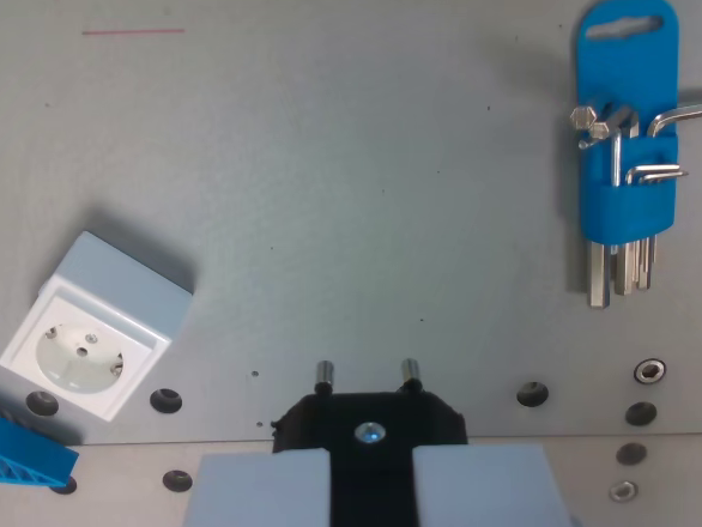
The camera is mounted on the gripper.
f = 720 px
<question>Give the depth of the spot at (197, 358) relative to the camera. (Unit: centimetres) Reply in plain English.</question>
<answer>The spot at (197, 358) is at a depth of 41 centimetres.</answer>
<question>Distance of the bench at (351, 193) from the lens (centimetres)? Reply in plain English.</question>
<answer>Relative to the camera, the bench at (351, 193) sits at a depth of 36 centimetres.</answer>
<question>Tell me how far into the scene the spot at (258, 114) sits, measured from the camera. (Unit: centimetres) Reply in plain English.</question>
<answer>The spot at (258, 114) sits 34 centimetres from the camera.</answer>
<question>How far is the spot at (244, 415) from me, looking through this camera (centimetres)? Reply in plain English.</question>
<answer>Measured from the camera, the spot at (244, 415) is 42 centimetres away.</answer>
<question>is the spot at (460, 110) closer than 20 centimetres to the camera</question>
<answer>no</answer>
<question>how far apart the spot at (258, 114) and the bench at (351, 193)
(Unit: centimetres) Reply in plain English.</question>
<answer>The Euclidean distance from the spot at (258, 114) to the bench at (351, 193) measures 6 centimetres.</answer>
